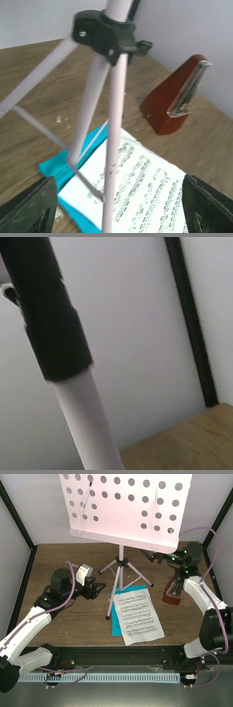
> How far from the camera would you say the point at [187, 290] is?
Around 0.847 metres.
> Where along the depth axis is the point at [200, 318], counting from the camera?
Around 0.860 metres.
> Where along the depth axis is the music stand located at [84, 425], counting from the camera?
Around 0.162 metres.
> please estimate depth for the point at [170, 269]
Around 0.847 metres.
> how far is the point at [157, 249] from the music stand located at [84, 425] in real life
Around 0.727 metres.
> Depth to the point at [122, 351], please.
Around 0.855 metres.
